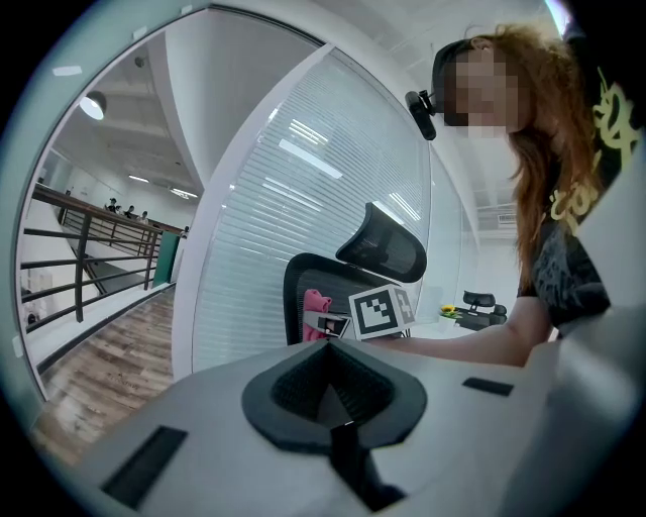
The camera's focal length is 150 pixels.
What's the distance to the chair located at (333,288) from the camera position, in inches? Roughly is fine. 16 inches from the camera.
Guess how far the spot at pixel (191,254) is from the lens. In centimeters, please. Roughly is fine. 29 centimeters or so.
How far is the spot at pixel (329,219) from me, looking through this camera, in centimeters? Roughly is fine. That's 52 centimeters.
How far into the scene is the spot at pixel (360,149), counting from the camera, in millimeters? Estimated at 600 millimeters.
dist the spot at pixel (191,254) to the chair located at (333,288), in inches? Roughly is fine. Looks like 15 inches.
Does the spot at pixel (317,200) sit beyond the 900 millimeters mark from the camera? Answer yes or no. no
